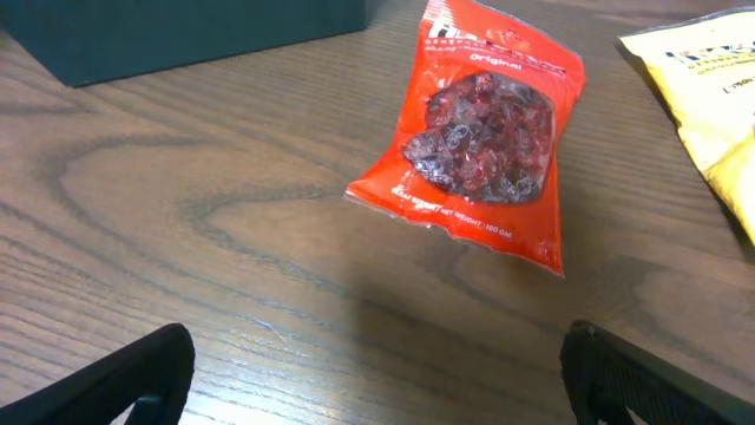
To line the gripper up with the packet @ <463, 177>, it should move 1.7 in right and 0.3 in up.
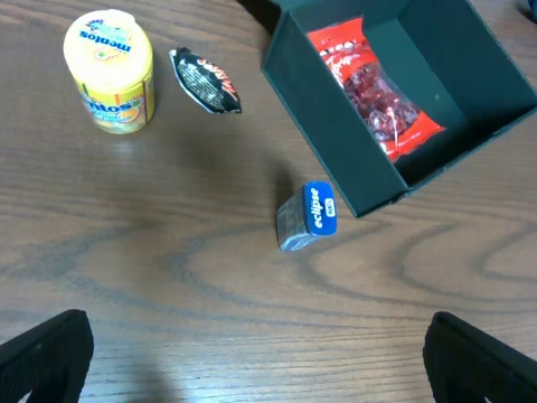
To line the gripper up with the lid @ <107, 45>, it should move 3.8 in left and 2.4 in up.
